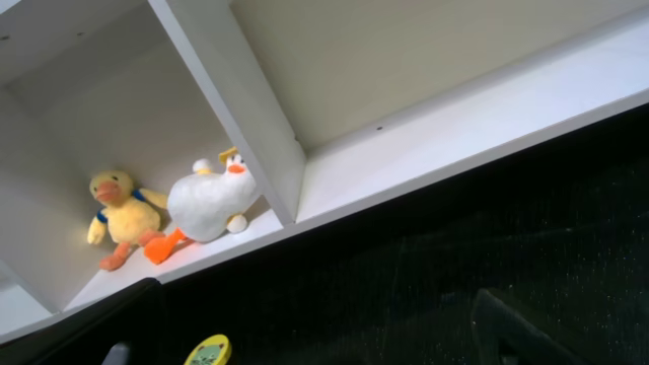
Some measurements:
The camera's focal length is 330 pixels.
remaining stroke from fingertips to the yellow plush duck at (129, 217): 29.2 cm.
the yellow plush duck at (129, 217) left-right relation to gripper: Left.
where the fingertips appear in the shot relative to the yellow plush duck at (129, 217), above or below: Below.
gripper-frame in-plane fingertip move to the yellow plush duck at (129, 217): Left by 26.5 cm / down by 17.4 cm.
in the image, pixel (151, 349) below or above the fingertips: Below.
